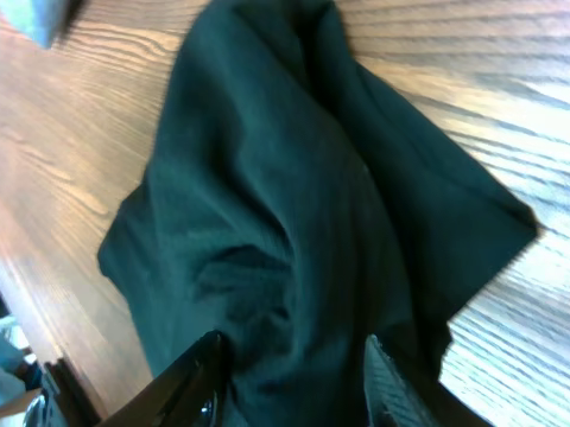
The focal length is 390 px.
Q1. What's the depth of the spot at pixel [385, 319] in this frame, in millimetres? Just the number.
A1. 145

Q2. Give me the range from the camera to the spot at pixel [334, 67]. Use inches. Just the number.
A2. 7

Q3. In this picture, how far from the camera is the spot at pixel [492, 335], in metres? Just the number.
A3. 0.15

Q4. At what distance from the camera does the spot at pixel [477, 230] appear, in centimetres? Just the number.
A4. 15

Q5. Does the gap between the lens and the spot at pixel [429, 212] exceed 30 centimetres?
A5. No

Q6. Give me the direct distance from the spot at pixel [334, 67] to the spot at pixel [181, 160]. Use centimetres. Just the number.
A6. 9

